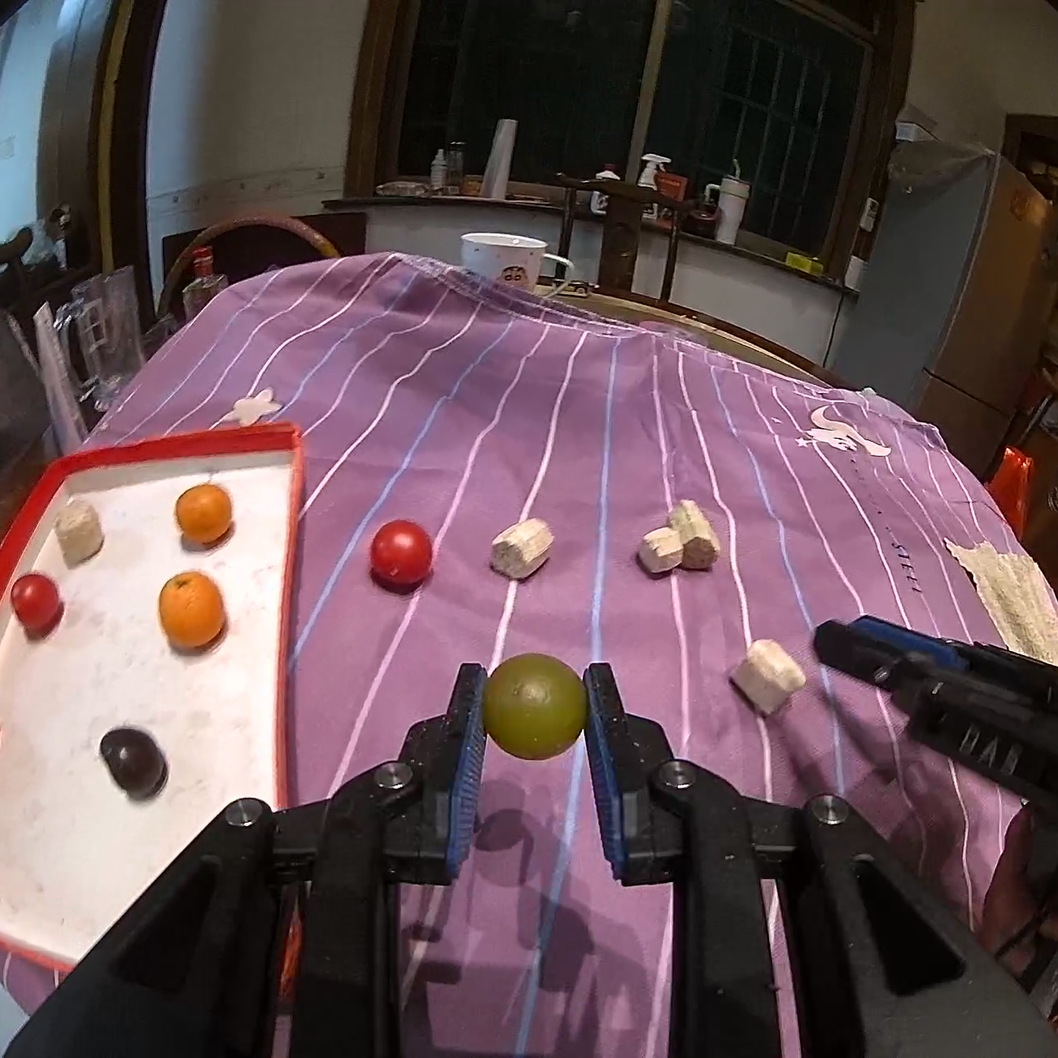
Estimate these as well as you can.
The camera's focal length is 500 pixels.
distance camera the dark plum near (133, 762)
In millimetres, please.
I'd estimate 125mm.
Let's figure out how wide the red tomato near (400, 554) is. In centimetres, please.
It measures about 3.0cm.
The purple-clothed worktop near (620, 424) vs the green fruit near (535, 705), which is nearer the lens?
It looks like the green fruit is nearer.
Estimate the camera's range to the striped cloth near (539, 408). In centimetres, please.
Depth: 39.1cm.
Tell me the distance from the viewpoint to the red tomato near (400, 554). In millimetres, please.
Approximately 226mm.
